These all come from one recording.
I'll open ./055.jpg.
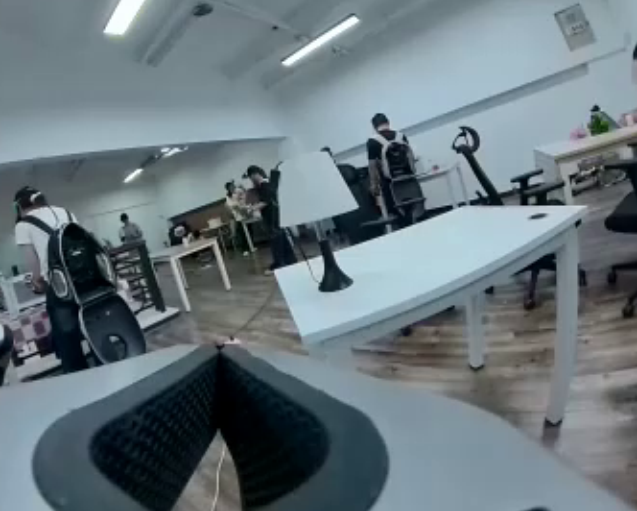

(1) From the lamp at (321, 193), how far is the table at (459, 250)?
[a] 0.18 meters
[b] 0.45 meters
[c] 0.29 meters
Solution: b
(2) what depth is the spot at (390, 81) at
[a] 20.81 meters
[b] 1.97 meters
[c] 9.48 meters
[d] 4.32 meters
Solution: d
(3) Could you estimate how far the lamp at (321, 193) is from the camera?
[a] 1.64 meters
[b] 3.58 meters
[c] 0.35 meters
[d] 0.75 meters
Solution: d
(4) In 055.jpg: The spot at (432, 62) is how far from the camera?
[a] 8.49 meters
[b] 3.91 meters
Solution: b
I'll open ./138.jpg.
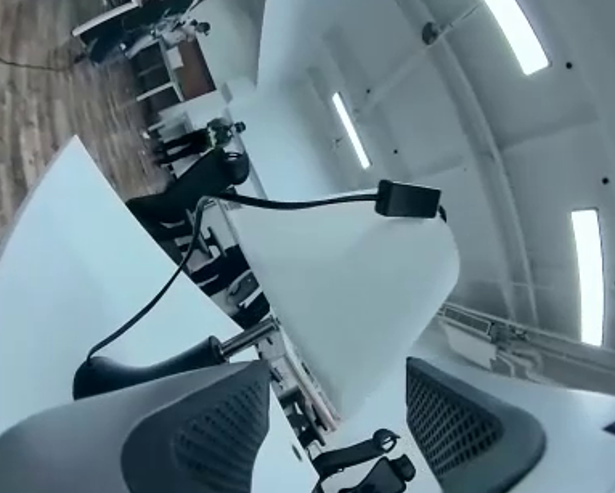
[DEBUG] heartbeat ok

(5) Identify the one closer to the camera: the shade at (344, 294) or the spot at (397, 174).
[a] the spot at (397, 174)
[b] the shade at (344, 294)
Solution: b
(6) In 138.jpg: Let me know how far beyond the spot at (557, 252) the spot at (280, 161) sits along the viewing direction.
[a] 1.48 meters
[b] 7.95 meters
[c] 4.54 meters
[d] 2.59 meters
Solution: d
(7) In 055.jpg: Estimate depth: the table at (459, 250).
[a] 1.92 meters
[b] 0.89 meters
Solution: b
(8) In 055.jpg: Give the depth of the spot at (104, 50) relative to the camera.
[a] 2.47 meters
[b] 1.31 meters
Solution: a
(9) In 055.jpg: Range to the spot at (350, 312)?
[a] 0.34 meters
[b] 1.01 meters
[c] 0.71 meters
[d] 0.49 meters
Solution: c
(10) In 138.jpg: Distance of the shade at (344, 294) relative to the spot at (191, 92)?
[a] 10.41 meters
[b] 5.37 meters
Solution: b
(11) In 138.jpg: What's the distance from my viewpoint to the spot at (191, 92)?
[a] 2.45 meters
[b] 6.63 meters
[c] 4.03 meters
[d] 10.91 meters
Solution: c
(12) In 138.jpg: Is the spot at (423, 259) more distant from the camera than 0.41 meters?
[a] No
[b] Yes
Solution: a
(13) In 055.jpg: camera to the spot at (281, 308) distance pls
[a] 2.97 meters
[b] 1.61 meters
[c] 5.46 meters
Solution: a
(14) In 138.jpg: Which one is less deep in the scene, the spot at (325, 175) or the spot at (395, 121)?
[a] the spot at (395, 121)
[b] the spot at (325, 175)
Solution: a
